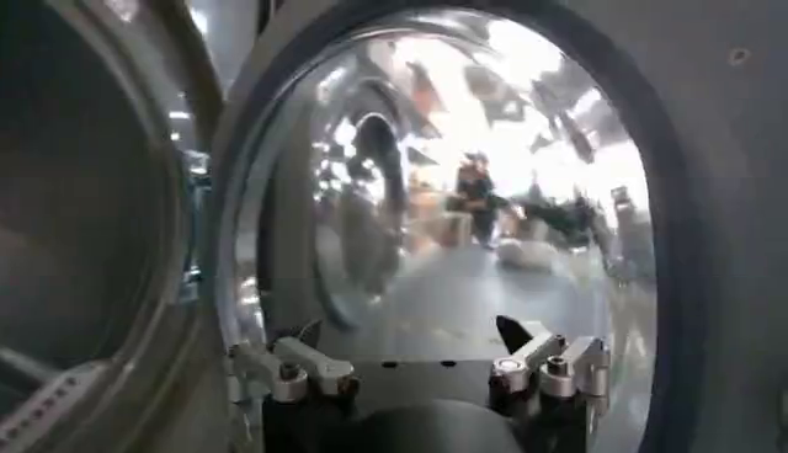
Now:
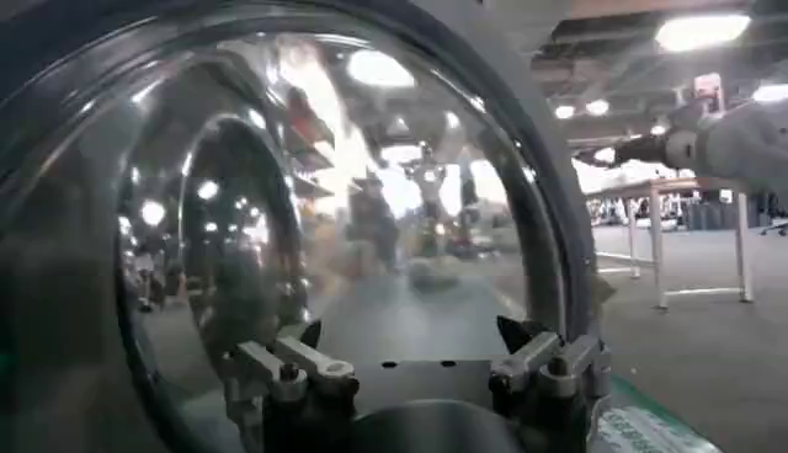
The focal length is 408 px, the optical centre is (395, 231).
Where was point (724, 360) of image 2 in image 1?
out of view
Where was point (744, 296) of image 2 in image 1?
out of view
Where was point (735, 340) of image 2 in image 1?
out of view
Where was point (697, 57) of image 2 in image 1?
out of view
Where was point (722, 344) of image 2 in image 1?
out of view
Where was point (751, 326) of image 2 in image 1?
out of view
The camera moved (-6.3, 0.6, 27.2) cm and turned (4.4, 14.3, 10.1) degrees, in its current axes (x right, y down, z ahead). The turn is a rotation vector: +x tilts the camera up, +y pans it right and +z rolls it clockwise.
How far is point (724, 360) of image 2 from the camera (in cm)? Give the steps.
Same point in image 1: out of view, so can't triangulate
Depth by eye ≈ 154.8 cm
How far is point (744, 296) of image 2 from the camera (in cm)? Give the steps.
Same point in image 1: out of view, so can't triangulate
Depth by eye ≈ 234.6 cm
